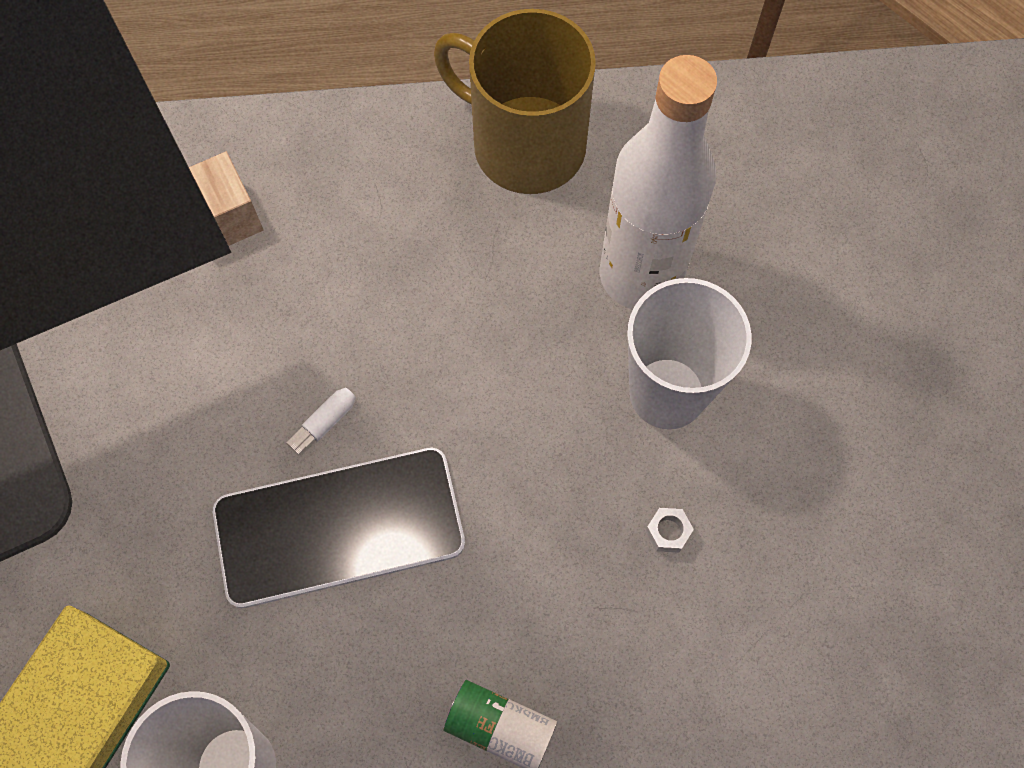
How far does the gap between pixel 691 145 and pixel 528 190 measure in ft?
0.711

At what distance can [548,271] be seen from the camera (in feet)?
2.690

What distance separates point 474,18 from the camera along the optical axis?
2.016 metres

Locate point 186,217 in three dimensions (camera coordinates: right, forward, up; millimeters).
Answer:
(-182, 650, 93)

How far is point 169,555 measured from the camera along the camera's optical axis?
751 mm

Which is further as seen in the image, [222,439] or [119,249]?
[222,439]

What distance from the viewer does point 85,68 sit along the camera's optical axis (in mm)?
513

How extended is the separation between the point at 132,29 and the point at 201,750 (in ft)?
5.318

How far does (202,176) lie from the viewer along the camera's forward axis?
79.6 centimetres

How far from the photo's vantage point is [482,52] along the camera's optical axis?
0.781 meters

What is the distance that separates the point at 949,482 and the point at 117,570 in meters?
0.547

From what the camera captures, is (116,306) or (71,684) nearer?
(71,684)

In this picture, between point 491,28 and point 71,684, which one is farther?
point 491,28

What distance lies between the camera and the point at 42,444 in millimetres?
766

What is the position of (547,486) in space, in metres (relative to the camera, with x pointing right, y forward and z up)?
(0.023, 0.766, -0.068)

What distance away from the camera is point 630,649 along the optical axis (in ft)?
2.396

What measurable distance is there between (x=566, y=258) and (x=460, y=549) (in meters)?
0.222
